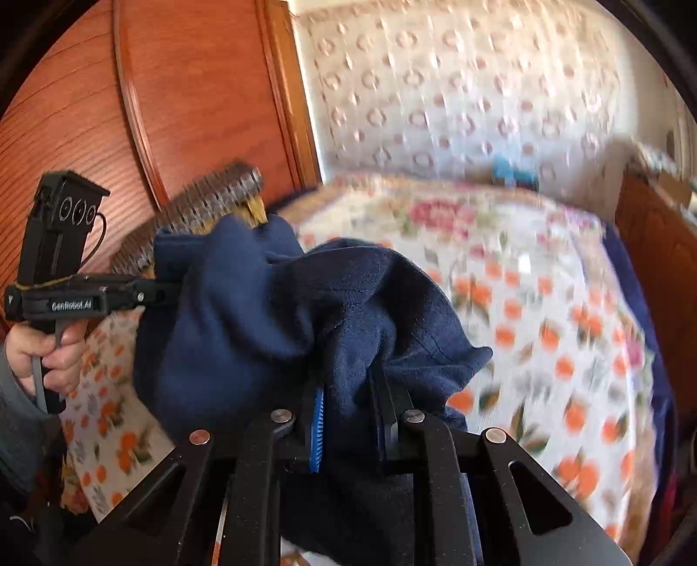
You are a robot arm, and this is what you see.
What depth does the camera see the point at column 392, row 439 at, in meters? 0.069 m
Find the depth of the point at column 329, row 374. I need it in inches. 3.9 in
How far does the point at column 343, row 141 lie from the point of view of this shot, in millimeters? 1878 mm
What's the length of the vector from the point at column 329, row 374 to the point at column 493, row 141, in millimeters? 1862 mm
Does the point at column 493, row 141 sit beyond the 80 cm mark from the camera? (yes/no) Yes
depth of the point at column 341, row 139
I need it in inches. 73.8 in
